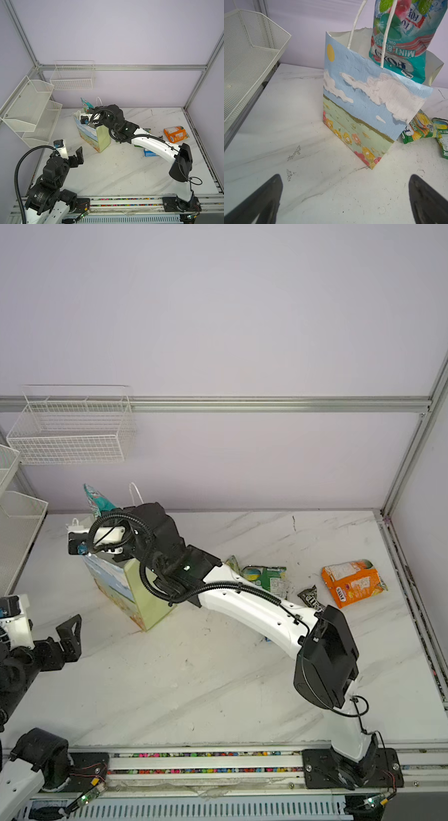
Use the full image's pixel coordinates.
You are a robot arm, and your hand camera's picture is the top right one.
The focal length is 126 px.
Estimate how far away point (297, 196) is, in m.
0.295
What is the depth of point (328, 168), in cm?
34.3
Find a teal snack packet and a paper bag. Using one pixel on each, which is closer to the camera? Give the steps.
Teal snack packet: pixel (403, 38), depth ≈ 18.8 cm
Paper bag: pixel (364, 108), depth ≈ 25.4 cm
Depths: 18.8 < 25.4
Closer: teal snack packet
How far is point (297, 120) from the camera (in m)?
0.423
